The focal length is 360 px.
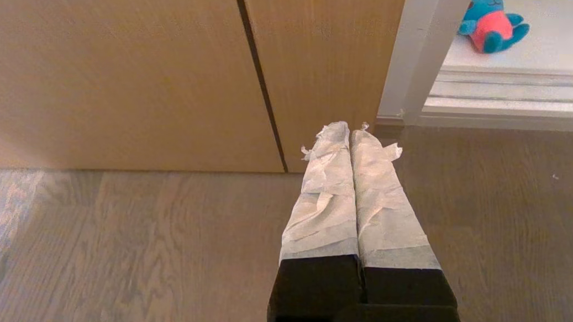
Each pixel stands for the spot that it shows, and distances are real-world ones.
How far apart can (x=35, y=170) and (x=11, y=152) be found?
104 mm

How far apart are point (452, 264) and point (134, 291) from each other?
0.622 meters

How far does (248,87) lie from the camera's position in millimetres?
487

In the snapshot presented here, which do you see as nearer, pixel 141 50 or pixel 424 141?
pixel 141 50

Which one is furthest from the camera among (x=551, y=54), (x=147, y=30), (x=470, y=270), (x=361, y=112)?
(x=551, y=54)

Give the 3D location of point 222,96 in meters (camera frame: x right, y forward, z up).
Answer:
(-0.089, 0.511, 0.091)

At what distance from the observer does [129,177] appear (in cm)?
82.1

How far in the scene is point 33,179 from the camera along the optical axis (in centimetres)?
84.5

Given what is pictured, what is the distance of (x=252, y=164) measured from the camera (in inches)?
29.23

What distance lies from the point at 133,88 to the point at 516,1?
2.870 feet

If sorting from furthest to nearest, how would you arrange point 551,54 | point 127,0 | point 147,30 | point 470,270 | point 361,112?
1. point 551,54
2. point 470,270
3. point 361,112
4. point 147,30
5. point 127,0

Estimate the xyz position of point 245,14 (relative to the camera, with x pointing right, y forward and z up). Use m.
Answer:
(-0.042, 0.369, 0.151)

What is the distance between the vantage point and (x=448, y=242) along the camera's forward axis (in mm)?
699

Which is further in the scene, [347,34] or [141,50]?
[141,50]

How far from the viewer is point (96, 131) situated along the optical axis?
635 mm

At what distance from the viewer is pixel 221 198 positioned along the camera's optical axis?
2.565ft

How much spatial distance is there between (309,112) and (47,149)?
0.536 m

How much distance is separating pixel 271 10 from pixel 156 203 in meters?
0.559

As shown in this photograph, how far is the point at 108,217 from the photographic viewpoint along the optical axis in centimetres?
79.0

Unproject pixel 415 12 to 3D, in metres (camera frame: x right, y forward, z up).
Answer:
(0.182, 0.489, 0.210)

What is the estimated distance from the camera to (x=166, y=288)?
720mm

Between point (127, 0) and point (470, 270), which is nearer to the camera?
point (127, 0)

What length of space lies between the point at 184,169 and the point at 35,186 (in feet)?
1.145
